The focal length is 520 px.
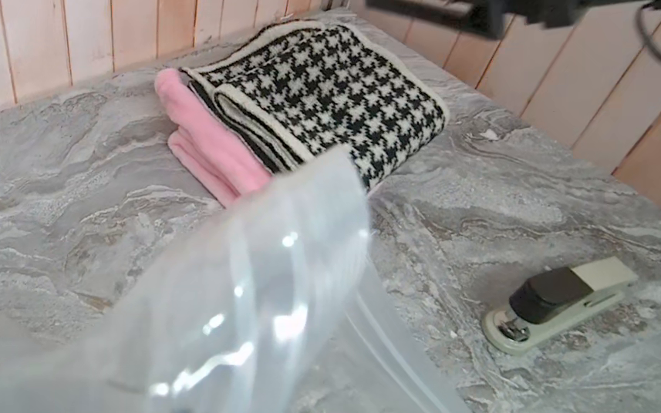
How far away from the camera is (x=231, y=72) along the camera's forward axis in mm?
533

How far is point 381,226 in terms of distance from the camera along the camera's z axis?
56.6 centimetres

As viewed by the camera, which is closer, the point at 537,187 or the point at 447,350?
the point at 447,350

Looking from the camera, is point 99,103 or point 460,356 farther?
point 99,103

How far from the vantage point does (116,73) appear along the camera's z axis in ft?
2.047

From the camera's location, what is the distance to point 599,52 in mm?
695

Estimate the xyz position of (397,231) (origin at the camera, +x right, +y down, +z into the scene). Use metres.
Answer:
(0.057, 0.021, 0.566)

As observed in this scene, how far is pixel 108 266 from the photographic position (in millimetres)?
428

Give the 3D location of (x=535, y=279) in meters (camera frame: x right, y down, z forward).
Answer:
(0.149, 0.050, 0.490)

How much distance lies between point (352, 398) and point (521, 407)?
0.130 metres

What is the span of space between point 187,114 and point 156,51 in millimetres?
216

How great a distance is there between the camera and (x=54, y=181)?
46.4 cm

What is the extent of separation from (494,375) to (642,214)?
300mm

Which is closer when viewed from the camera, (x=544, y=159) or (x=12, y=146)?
(x=12, y=146)

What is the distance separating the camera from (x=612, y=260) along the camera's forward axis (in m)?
0.566

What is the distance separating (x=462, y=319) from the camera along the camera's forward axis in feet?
1.701

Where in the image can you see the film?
(199, 351)

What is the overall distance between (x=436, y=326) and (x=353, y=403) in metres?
0.110
